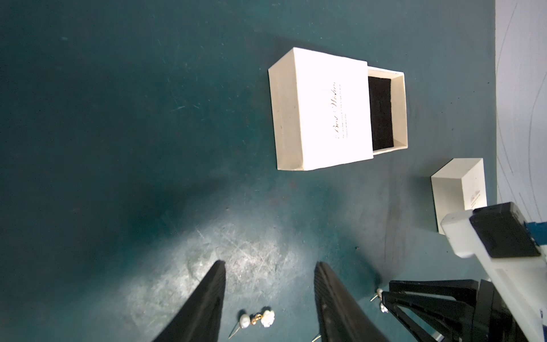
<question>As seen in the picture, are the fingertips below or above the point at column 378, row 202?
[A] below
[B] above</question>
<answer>[A]</answer>
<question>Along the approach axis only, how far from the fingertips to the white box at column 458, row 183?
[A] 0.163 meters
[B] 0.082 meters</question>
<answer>[A]</answer>
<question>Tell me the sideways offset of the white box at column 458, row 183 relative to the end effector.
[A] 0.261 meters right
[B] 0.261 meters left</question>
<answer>[A]</answer>
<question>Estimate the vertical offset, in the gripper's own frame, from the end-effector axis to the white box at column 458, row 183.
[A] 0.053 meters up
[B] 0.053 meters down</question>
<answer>[B]</answer>
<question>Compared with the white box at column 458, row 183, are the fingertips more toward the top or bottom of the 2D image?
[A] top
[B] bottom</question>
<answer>[B]</answer>
